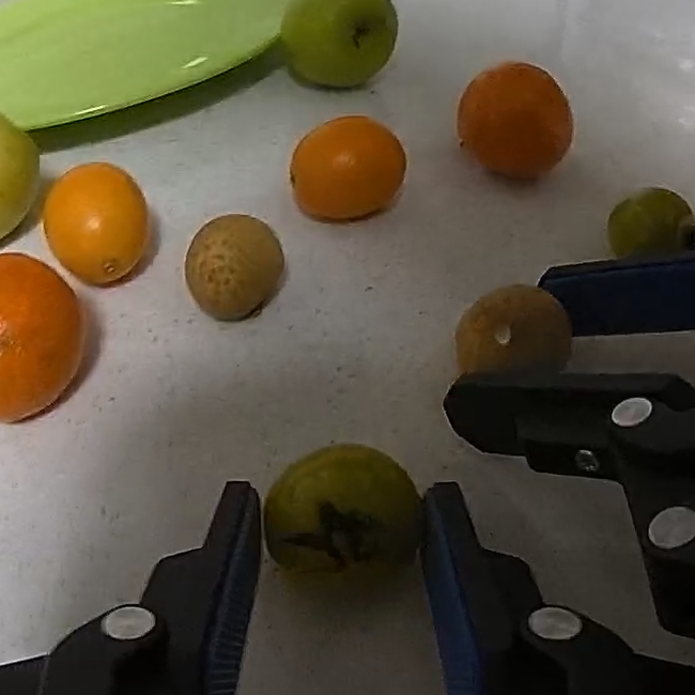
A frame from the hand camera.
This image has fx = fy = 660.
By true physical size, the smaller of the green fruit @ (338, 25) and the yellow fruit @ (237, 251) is the yellow fruit.
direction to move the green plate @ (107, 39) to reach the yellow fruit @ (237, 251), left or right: right
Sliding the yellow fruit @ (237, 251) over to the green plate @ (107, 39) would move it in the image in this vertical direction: up.
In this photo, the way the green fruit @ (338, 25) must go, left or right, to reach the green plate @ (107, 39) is left.
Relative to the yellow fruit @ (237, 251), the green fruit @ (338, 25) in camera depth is farther.
